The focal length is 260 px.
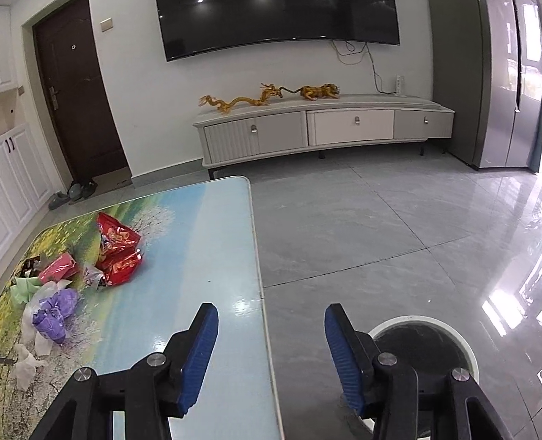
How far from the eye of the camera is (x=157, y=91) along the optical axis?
1426 millimetres

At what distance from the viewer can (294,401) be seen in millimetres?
530

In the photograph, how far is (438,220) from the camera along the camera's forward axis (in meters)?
1.05

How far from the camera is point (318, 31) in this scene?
1.32m

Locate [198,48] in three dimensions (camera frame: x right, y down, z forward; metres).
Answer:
(-0.429, -1.040, 1.274)

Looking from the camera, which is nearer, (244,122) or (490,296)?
(490,296)

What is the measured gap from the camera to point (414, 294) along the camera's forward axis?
0.74m

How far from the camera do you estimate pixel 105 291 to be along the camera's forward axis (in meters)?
0.29

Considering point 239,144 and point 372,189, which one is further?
point 239,144

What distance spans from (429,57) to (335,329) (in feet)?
7.64

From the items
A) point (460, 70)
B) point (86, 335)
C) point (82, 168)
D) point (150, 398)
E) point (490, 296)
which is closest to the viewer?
point (150, 398)

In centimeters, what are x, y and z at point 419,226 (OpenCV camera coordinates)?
(66.0, 1.6, 102.6)

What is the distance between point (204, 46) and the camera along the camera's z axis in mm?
1273

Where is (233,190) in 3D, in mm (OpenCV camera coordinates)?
(-67, -54, 465)

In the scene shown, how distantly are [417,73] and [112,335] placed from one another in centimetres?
229.9

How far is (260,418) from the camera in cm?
16.0

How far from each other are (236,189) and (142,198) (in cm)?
21.2

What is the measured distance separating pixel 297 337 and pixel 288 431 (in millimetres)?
281

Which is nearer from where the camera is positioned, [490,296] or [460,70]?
[490,296]

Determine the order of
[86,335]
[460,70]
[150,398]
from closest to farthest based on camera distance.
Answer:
[150,398]
[86,335]
[460,70]

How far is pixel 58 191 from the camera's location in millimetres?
1961

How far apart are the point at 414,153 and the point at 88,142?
2.88 metres

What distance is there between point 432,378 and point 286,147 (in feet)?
5.02
